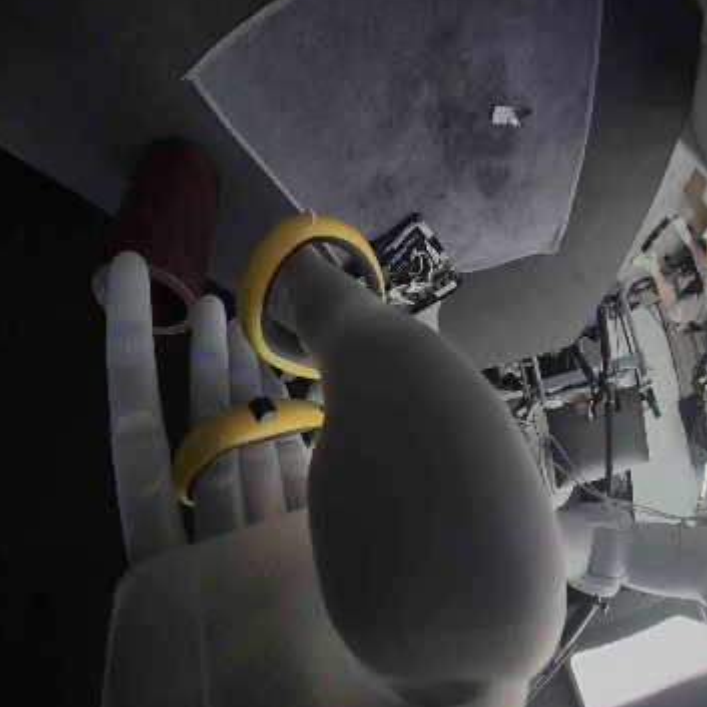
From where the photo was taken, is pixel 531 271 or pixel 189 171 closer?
pixel 189 171

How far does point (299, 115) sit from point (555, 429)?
5.342ft

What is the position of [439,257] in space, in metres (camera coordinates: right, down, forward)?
(0.111, -0.101, 0.334)

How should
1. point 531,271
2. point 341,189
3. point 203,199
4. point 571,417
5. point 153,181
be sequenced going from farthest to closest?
point 571,417, point 531,271, point 341,189, point 203,199, point 153,181

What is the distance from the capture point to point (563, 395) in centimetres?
126.3

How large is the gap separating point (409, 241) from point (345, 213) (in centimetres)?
8.4

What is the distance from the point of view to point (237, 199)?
0.23m

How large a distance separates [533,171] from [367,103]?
182mm

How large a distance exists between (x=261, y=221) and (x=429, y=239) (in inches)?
7.56

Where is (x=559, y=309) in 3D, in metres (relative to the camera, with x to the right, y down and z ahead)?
(0.432, -0.082, 0.473)

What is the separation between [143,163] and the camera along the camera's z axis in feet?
0.52

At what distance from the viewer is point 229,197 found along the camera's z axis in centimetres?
23.1

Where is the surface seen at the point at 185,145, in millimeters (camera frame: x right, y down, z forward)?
(-133, -140, 171)

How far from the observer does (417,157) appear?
222 millimetres

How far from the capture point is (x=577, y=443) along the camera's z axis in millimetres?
1114

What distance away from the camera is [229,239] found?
0.892 feet

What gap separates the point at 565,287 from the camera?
0.41 metres

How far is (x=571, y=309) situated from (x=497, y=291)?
0.23 meters

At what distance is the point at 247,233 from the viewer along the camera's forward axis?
0.890 feet

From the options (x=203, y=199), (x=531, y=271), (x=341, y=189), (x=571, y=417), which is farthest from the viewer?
(x=571, y=417)

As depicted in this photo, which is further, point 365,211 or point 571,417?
point 571,417

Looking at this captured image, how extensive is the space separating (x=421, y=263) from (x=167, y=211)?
288 mm
